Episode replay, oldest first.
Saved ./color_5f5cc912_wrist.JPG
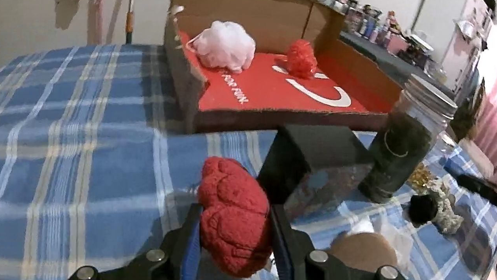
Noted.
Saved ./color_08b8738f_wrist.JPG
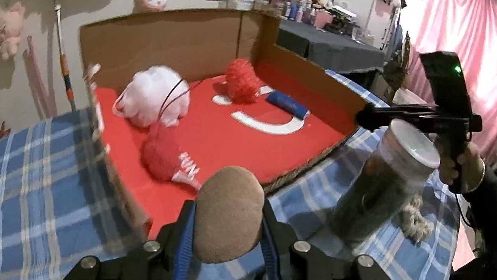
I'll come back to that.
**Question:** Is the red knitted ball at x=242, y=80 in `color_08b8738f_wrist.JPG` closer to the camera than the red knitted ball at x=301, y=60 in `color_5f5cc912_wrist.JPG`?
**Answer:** Yes

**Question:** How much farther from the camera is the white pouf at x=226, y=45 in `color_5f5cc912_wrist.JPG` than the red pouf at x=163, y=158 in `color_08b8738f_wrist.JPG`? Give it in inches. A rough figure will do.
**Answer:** 4 inches

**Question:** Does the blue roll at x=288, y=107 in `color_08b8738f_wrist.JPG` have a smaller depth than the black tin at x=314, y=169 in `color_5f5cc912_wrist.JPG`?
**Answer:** No

